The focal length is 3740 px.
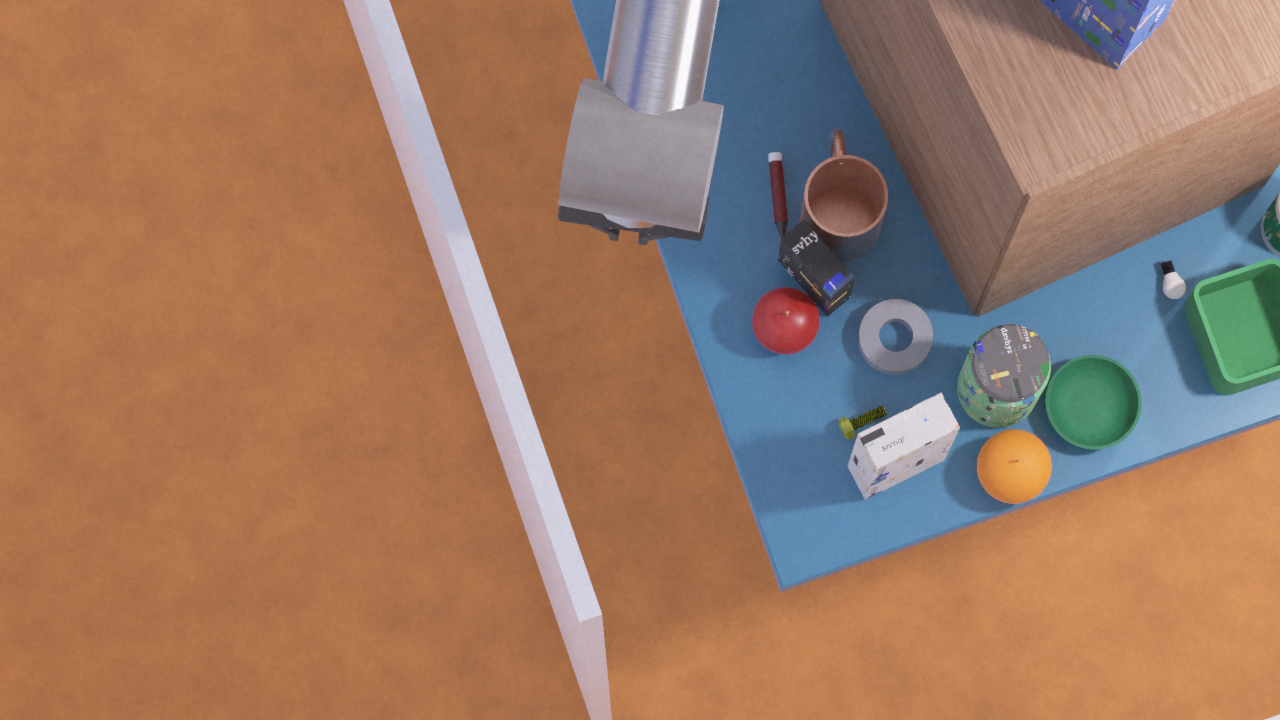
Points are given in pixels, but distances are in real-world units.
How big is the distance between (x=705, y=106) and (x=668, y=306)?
117.3cm

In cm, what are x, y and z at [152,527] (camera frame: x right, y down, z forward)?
(-54.1, 18.6, 415.6)

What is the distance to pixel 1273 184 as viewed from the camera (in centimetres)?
355.2

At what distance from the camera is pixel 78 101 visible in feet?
13.940

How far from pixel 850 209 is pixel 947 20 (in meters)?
0.486

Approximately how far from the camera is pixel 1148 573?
163.18 inches

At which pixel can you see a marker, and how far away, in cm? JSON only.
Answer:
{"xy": [778, 191], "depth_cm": 353.8}

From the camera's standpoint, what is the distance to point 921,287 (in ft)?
11.593

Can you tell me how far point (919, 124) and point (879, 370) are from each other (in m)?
0.269

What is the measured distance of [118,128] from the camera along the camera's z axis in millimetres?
4243

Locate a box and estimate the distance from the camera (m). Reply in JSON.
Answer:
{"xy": [815, 268], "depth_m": 3.441}

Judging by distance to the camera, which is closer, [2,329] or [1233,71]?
[1233,71]

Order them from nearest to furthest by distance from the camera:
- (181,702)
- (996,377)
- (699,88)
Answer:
(699,88), (996,377), (181,702)

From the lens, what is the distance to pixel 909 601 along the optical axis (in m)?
4.139

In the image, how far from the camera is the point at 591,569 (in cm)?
414.7

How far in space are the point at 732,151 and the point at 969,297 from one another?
0.874 ft

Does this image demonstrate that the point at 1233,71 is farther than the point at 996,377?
No

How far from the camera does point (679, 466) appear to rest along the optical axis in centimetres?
416.8

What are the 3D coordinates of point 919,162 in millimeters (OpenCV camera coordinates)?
(257, -182, 3448)
